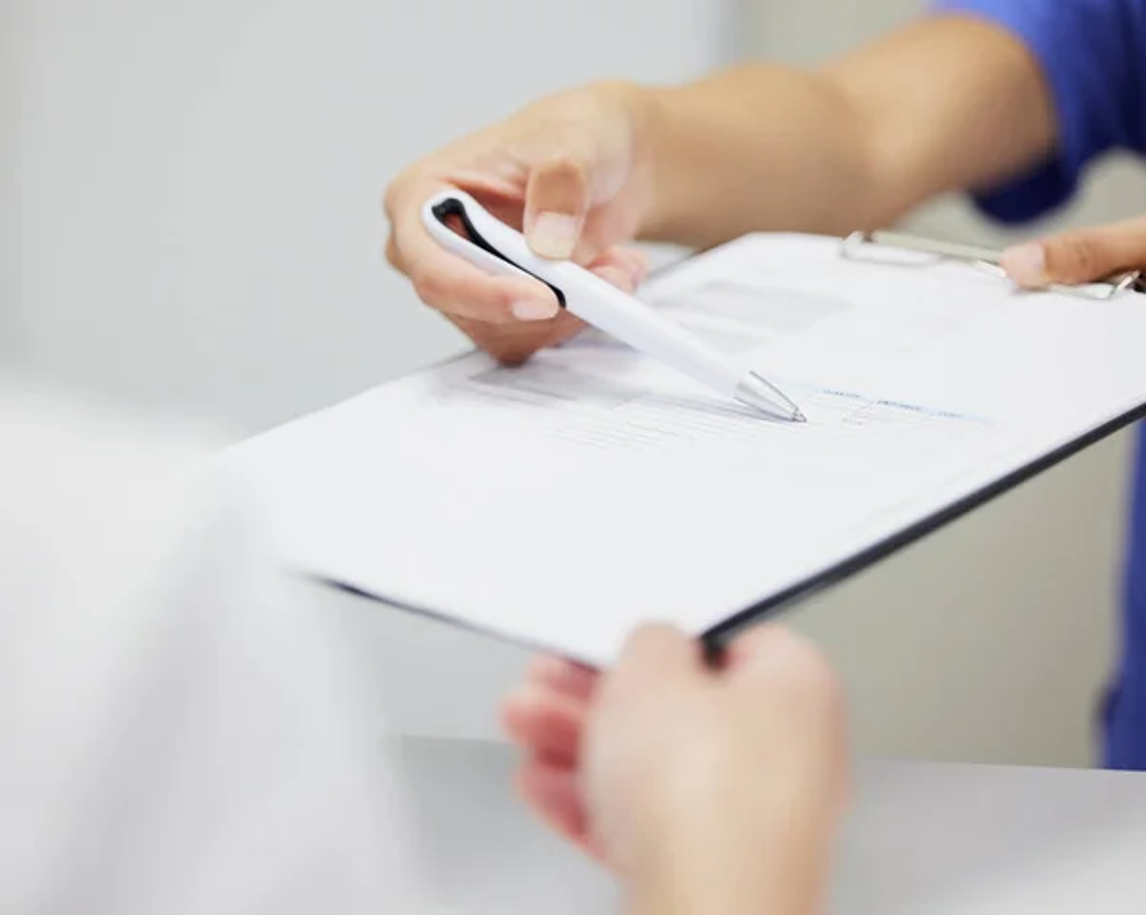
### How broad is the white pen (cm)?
1.2 centimeters

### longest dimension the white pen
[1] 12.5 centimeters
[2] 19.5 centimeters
1

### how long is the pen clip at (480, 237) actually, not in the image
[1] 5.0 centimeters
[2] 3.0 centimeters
1

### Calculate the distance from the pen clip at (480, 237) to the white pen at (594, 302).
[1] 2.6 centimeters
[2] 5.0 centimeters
2

